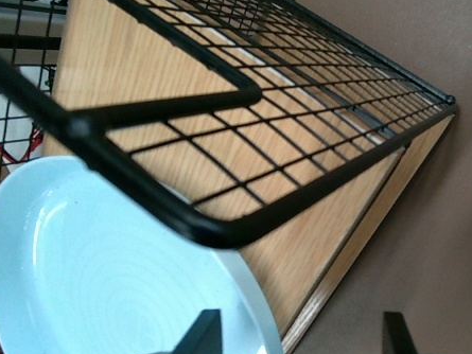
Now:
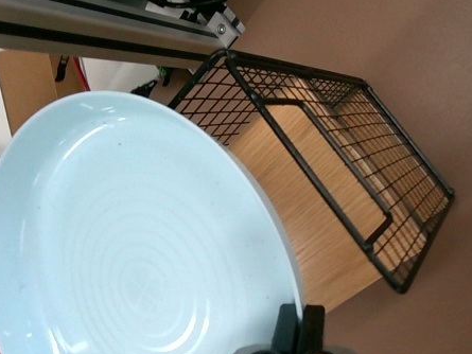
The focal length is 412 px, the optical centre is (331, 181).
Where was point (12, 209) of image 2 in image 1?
out of view
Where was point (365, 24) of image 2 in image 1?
out of view
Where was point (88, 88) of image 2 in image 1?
out of view
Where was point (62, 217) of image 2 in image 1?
out of view
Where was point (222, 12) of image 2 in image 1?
out of view
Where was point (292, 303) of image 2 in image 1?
on the gripper
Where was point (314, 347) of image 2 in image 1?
on the gripper
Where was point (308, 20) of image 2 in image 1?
out of view
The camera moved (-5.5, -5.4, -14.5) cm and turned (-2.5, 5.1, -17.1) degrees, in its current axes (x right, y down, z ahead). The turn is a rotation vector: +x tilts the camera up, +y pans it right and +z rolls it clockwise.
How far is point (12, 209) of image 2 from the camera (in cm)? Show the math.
Match in image 1: out of view, so can't triangulate
Estimated depth ≈ 19.4 cm
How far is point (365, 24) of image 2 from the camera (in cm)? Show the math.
Match in image 1: out of view, so can't triangulate
Estimated depth ≈ 43.2 cm
